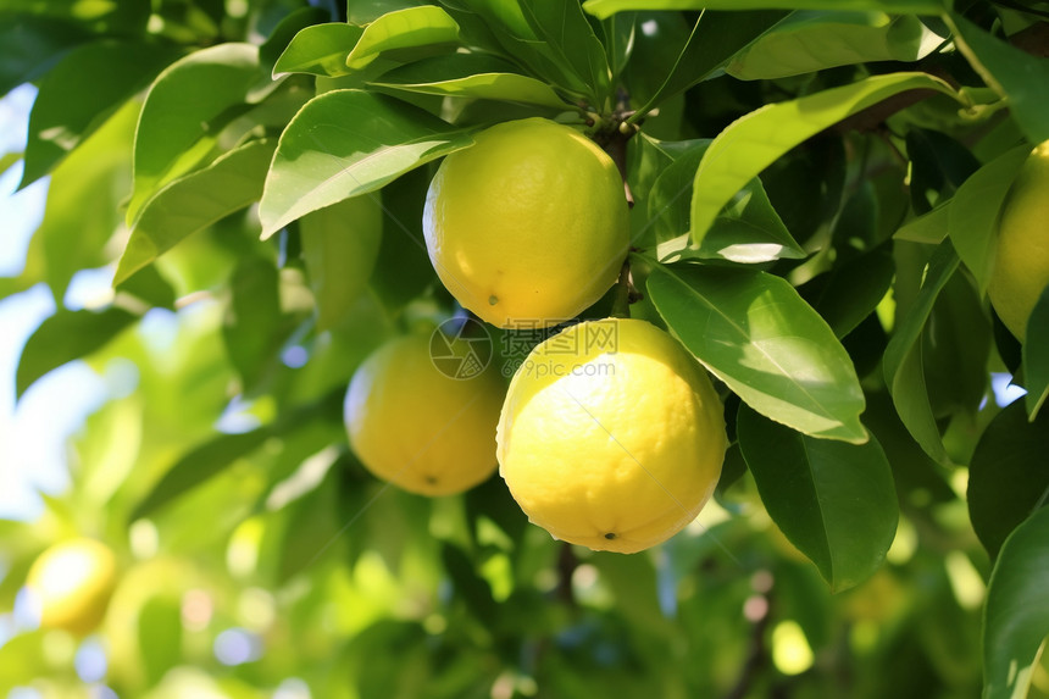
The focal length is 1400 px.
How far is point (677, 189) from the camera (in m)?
0.460
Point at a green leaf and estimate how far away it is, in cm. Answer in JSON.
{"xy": [782, 137], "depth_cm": 38.8}
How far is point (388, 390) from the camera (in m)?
0.625
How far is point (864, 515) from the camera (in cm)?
46.4
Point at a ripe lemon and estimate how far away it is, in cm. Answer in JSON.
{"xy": [611, 436], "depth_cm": 43.6}
